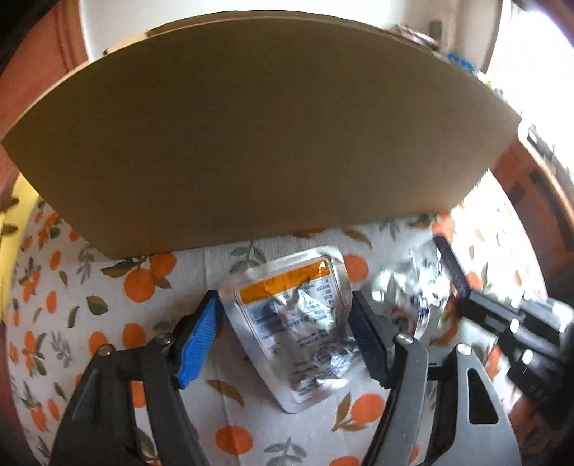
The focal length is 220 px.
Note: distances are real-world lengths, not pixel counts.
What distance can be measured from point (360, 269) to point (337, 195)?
59 mm

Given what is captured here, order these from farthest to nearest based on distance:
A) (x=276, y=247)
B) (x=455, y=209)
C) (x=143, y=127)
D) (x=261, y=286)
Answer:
(x=455, y=209), (x=276, y=247), (x=261, y=286), (x=143, y=127)

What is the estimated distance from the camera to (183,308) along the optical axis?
114 mm

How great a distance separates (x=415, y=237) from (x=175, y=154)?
0.164 metres

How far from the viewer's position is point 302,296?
4.22 inches

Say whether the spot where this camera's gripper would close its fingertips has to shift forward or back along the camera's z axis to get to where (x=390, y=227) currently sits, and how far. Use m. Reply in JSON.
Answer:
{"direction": "forward", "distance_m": 0.021}

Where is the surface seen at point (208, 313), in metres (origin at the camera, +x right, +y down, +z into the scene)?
(-0.036, 0.035, 0.094)

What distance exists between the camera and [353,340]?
10.6 cm

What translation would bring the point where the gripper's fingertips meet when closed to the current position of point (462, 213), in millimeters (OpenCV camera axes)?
(178, -59, 38)

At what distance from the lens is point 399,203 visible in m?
0.116

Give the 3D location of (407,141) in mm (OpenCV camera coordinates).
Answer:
(46, -36, 68)

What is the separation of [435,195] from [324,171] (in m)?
0.088

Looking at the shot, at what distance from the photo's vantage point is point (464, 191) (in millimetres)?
118

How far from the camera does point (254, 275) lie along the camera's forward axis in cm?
10.7

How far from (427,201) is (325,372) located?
0.121 m

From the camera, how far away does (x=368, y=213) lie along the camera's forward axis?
0.122 meters

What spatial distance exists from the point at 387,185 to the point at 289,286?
2.69 inches

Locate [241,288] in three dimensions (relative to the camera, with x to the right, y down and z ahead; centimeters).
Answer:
(-2.1, 2.5, 10.4)

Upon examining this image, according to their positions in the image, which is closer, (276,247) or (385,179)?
(385,179)

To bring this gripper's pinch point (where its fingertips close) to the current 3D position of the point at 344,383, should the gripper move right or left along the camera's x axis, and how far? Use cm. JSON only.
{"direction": "right", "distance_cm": 3.3}

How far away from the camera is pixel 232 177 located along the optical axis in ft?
0.240

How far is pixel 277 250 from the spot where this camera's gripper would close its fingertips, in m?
0.028

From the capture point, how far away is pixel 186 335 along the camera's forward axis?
0.246 ft

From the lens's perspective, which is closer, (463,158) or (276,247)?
(463,158)

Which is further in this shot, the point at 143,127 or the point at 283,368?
the point at 283,368

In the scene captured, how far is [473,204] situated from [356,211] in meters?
0.183

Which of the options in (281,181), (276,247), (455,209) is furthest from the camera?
(455,209)
